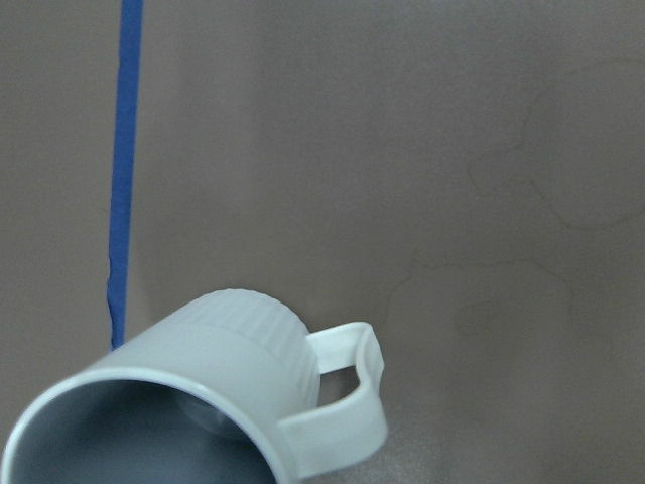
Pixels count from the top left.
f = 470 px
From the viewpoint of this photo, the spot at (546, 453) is 8.3 inches away.
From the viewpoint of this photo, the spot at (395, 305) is 8.2 inches away.
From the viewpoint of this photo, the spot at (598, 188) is 7.6 inches away.
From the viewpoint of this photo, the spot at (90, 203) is 8.6 inches away.
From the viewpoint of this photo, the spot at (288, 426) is 5.5 inches away.
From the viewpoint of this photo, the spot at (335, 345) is 7.9 inches away.
